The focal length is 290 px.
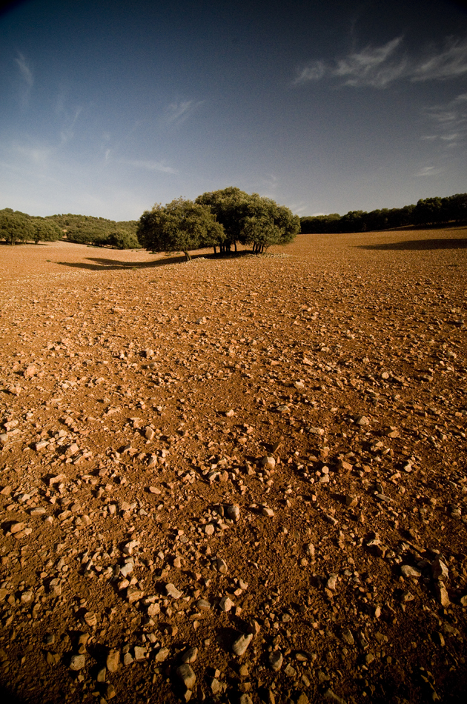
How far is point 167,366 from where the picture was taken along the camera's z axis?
685 cm

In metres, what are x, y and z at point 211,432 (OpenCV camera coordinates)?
(-0.35, 1.29, 4.71)

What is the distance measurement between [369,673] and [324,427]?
9.44 feet

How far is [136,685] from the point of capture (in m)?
2.12

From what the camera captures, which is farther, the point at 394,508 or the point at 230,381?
the point at 230,381

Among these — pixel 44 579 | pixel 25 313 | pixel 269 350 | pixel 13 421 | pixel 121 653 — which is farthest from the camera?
pixel 25 313

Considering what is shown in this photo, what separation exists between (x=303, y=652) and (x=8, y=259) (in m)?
43.6

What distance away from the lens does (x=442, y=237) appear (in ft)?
159

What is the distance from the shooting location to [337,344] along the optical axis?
7871mm

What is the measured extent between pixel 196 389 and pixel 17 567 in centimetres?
363

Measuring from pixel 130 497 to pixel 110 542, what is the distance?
1.86 ft

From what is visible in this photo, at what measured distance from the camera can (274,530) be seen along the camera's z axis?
323 cm

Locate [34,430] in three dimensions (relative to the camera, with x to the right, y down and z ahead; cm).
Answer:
(-313, 124, 462)

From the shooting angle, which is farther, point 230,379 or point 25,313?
point 25,313

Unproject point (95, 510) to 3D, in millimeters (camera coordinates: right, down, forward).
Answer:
(-1576, 1814, 3371)

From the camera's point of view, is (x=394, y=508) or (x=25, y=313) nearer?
(x=394, y=508)

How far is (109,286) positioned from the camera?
594 inches

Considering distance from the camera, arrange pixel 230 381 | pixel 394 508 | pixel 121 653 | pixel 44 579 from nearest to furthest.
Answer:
1. pixel 121 653
2. pixel 44 579
3. pixel 394 508
4. pixel 230 381

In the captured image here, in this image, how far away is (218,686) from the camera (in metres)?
2.11

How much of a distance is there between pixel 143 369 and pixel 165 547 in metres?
4.26

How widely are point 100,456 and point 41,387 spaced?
2.65 m

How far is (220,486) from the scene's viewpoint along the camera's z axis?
3764 millimetres

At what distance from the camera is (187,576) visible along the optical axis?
9.16 feet
